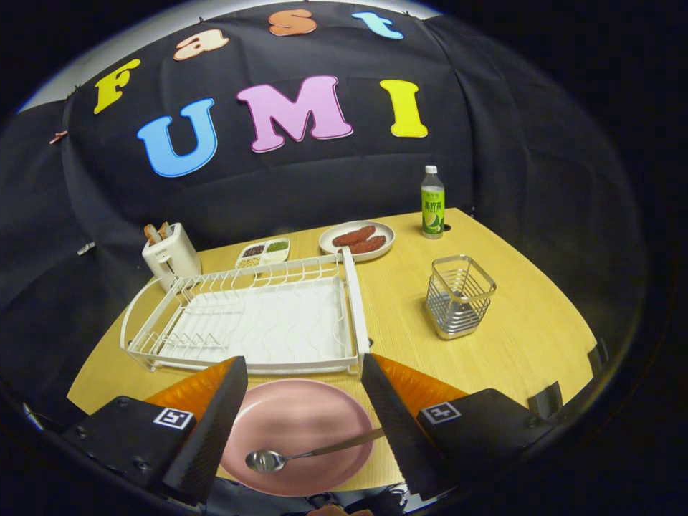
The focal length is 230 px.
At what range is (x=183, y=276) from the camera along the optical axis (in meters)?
0.52

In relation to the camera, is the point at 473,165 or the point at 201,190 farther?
the point at 473,165

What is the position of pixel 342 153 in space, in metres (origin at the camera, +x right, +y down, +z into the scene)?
(0.007, -0.405, 0.719)

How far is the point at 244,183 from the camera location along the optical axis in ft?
2.29

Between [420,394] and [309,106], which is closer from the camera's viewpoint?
[420,394]

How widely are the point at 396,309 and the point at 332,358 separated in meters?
0.15

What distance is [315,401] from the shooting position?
244 millimetres

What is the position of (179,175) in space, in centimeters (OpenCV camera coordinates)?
(-55.1, -34.4, 61.7)

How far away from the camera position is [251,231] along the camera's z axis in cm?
78.8

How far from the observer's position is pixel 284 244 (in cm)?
66.7

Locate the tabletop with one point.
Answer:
(529, 337)

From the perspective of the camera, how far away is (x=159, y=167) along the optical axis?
1.885 ft

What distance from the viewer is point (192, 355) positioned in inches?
13.36

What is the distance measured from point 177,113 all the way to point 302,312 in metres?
0.84

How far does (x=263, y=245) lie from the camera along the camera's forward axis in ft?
2.24

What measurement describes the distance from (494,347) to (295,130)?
0.82 meters

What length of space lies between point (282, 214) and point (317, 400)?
0.69m

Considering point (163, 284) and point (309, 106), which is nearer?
point (163, 284)
